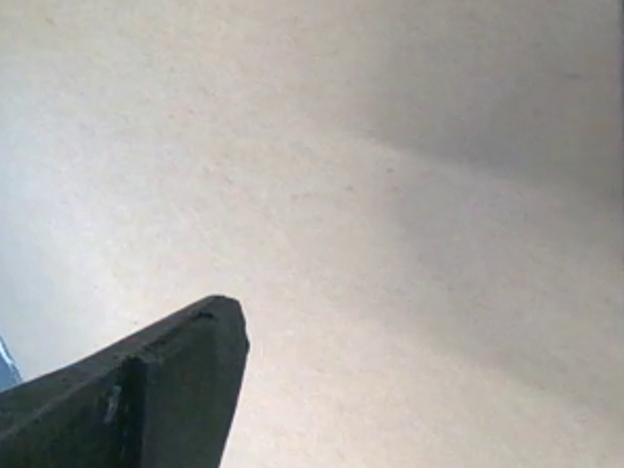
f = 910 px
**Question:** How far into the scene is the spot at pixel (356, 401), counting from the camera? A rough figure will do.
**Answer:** approximately 25 cm

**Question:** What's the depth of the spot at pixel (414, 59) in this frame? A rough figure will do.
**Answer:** approximately 17 cm

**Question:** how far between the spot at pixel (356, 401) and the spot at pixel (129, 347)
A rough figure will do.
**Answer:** approximately 13 cm

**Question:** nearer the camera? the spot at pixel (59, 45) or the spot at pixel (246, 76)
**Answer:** the spot at pixel (246, 76)

